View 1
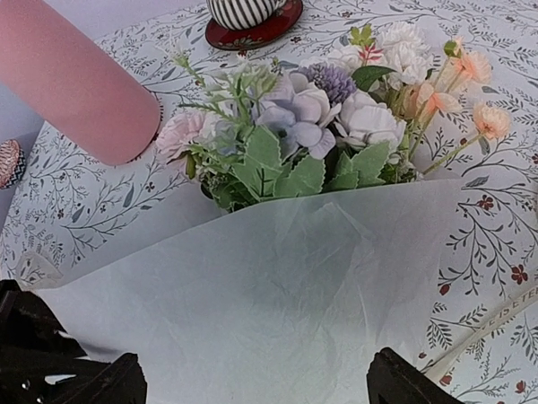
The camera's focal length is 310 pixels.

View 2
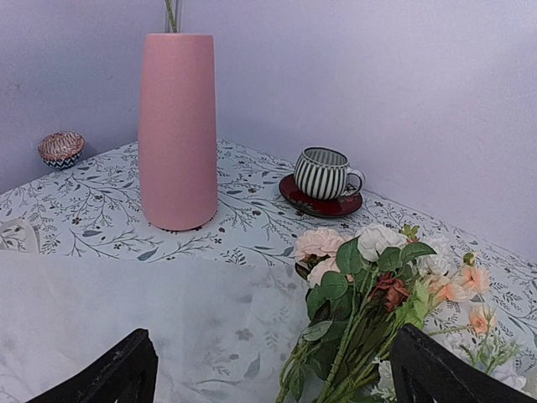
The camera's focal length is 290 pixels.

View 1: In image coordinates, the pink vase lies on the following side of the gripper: left.
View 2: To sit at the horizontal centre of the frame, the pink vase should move right.
